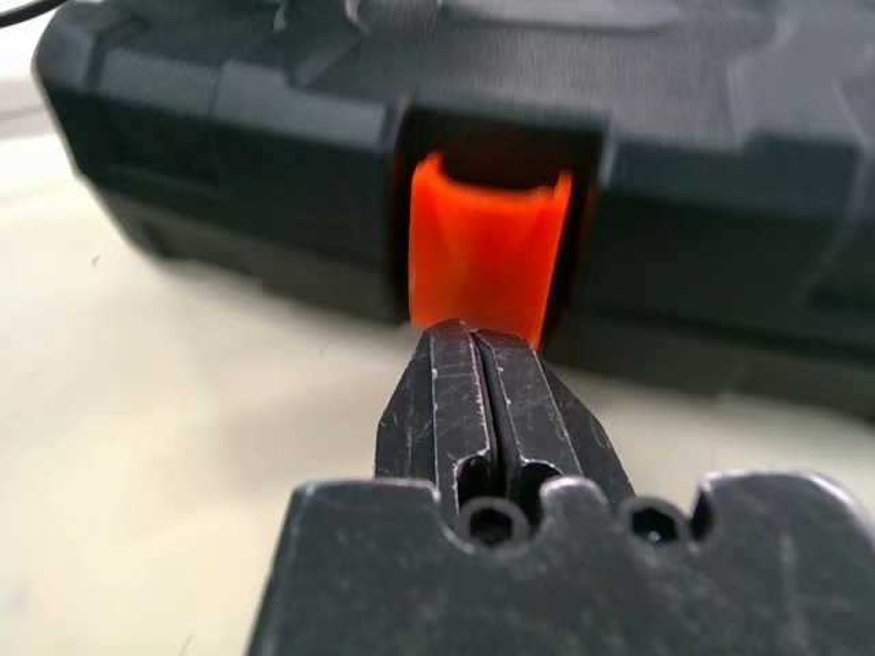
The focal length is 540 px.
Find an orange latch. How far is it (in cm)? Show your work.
Pixel: (484, 245)
Edges: (410, 237), (555, 260)
Size in pixels = √((555 - 410)² + (260 - 237)²) = 147 px
Physical size ≈ 2.6 cm
Depth = focal length × physical size / size in pixels = 540 × 2.6 / 147 = 9.6 cm
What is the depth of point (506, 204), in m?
0.087
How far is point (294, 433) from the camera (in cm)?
12.1
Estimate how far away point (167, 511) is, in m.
0.111
